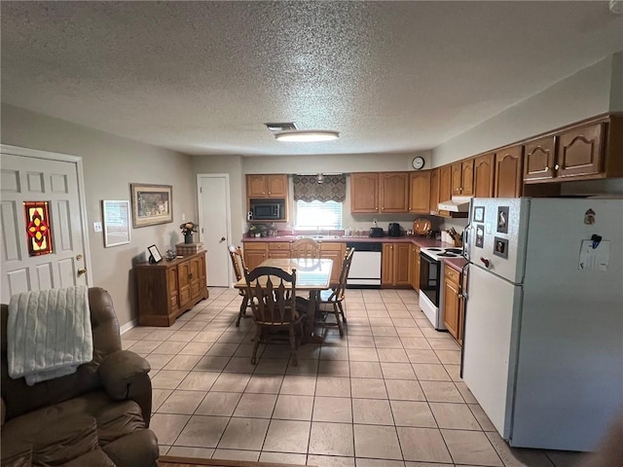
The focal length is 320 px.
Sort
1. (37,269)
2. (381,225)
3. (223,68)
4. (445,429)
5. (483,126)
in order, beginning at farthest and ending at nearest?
(381,225) > (483,126) > (37,269) > (445,429) > (223,68)

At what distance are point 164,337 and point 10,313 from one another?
206cm

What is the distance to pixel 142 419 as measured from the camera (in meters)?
1.82

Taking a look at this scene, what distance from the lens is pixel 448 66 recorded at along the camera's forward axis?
1849 millimetres

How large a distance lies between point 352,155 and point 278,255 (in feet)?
7.21

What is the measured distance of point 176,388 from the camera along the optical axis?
2738 millimetres

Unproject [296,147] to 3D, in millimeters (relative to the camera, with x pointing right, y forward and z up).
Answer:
(-223, 4754, 1273)

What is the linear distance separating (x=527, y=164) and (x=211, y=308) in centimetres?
419

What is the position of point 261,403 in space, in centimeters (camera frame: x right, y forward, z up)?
(-39, 252, -133)

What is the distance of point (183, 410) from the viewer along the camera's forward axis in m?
2.46

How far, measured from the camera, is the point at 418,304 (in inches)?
190

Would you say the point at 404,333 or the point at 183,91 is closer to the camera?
the point at 183,91

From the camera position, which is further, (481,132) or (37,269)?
(481,132)

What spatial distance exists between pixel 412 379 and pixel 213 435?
1.69 metres

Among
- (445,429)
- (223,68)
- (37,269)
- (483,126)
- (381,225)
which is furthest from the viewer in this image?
(381,225)

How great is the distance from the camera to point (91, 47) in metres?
1.58

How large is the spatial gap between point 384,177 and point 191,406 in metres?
4.56

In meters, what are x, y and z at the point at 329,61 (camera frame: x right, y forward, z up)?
(0.10, 1.76, 0.94)

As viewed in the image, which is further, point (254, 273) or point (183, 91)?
point (254, 273)

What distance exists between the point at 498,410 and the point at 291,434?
54.7 inches

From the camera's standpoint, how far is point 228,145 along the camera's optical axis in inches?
177

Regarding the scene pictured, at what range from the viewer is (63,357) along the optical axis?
186 centimetres

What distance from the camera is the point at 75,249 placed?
3.17m
